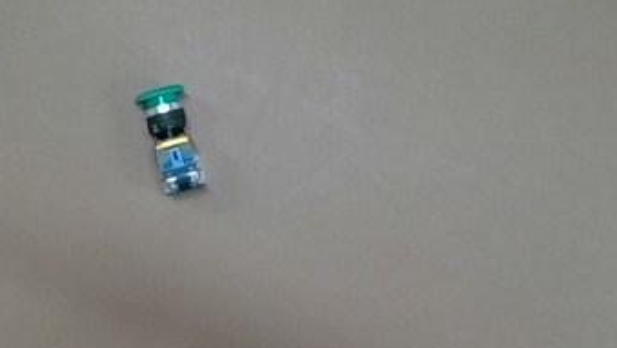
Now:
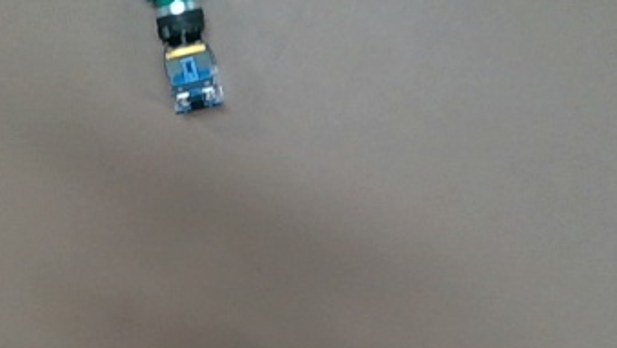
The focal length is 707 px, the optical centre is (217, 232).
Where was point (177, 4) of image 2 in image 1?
[163, 106]
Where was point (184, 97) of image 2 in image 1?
[173, 180]
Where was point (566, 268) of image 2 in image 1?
[509, 308]
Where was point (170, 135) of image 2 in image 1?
[162, 214]
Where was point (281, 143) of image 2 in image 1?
[256, 215]
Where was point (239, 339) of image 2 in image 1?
out of view
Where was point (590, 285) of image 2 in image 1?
[531, 321]
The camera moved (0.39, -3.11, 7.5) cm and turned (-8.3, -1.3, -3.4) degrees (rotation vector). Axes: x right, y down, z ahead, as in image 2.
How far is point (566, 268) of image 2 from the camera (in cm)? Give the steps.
Match in image 1: (509, 308)
Lens distortion: small
With the camera's turn undone = (509, 308) rotated by (8.3, 1.3, 3.4) degrees = (524, 223)
Parallax in y = 223 - 268 = -45 px
Pixels from centre = 223 - 232 = -9 px
Depth = (focal length * move down - pixels from centre * move ahead) / parallax = (707 * (-3.11) - (-9) * 7.5) / (-45) = (-2198.77 - (-67.5)) / (-45) = -2131.27 / (-45) = 47.4 cm
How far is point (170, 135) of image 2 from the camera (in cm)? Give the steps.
Match in image 1: (162, 214)
Lens distortion: small
With the camera's turn undone = (162, 214) rotated by (8.3, 1.3, 3.4) degrees = (182, 108)
Parallax in y = 108 - 135 = -27 px
Pixels from centre = 108 - 232 = -124 px
Depth = (focal length * move down - pixels from centre * move ahead) / parallax = (707 * (-3.11) - (-124) * 7.5) / (-27) = (-2198.77 - (-930)) / (-27) = -1268.77 / (-27) = 47.0 cm
